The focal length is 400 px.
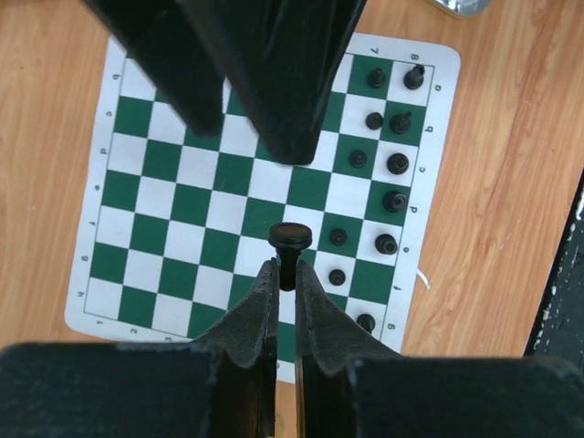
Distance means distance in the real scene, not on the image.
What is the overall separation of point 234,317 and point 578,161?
0.377m

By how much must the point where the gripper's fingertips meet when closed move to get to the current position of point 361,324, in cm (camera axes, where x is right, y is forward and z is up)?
(6.5, 21.3, -7.8)

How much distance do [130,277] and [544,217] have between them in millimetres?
395

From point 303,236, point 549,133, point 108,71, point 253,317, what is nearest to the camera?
point 253,317

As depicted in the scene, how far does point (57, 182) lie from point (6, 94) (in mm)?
106

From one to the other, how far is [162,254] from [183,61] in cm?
26.5

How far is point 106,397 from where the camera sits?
0.103 feet

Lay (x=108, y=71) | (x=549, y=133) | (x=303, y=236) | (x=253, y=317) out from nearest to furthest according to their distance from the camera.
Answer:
1. (x=253, y=317)
2. (x=303, y=236)
3. (x=549, y=133)
4. (x=108, y=71)

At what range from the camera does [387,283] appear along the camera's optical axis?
366 millimetres

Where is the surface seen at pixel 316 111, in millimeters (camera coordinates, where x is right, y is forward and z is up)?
(7, 118, 32)

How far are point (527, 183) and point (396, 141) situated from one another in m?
0.123

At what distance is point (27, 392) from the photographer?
0.104 feet

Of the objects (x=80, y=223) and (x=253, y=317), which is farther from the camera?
(x=80, y=223)

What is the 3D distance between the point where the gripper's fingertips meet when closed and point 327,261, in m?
0.226

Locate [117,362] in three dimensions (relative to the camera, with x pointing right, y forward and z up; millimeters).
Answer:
(-15, 33, -12)

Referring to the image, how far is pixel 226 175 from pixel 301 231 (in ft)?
0.844

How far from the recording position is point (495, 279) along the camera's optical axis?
0.356 metres

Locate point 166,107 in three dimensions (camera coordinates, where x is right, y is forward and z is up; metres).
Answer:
(-0.123, 0.386, 0.109)

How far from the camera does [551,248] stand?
1.149ft

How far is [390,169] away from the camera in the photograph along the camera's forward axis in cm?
36.0

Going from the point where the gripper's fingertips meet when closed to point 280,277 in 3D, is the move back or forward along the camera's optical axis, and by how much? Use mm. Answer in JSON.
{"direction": "back", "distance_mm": 27}

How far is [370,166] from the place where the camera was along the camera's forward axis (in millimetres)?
365

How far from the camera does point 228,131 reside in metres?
0.379

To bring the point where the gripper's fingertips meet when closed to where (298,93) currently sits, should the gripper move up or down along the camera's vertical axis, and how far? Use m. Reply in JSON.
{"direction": "up", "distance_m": 0.054}

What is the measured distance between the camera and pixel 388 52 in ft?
1.184

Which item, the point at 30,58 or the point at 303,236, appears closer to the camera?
the point at 303,236

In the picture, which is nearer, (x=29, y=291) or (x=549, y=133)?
(x=549, y=133)
